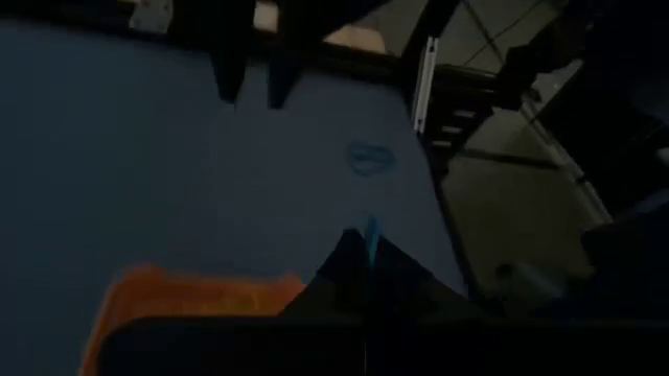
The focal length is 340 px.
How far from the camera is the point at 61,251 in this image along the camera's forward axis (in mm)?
306

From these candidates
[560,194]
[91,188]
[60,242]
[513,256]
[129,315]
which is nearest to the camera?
[129,315]

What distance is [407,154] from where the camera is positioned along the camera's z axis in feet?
1.71

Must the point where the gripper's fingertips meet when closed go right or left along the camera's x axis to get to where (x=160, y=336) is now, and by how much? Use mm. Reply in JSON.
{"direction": "left", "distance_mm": 29}

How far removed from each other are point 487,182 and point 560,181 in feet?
1.92

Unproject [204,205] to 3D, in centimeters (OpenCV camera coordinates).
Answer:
(-14.7, 1.5, 37.4)

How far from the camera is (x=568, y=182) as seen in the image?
2.06m

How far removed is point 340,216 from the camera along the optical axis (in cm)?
41.8

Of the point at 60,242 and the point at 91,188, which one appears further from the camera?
the point at 91,188

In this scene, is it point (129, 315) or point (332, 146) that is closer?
point (129, 315)

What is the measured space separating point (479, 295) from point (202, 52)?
525 millimetres

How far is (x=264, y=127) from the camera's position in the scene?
46.8cm

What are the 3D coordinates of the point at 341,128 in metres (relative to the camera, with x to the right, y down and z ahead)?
(0.006, -0.095, 0.513)

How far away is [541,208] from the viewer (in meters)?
1.83

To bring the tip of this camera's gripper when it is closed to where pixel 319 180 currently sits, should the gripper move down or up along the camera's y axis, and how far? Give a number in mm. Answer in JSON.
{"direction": "up", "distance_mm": 34}

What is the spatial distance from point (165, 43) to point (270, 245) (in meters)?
0.37

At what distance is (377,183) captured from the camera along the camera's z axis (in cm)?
46.9

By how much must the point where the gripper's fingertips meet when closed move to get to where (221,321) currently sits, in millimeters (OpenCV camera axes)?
(-22, -5, -74)

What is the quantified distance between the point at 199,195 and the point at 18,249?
0.16 meters

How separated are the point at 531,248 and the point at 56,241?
180.2 centimetres

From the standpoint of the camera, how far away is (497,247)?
156.6 cm

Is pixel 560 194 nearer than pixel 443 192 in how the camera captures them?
No

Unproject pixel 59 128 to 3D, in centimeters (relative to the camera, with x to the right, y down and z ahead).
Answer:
(-31.2, -7.0, 37.6)

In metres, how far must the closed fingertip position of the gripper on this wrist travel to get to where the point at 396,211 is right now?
0.35

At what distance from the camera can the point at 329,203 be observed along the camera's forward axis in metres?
0.43

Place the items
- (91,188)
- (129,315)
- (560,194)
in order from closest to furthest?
(129,315) → (91,188) → (560,194)

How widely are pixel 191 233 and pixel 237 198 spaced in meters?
0.06
